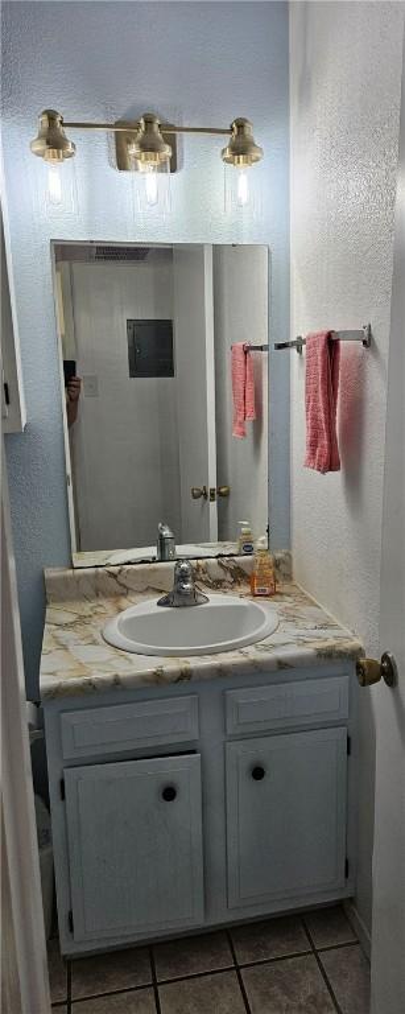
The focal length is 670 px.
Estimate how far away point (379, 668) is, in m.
1.021
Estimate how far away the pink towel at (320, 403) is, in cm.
154.9
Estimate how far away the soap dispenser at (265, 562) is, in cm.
193.0
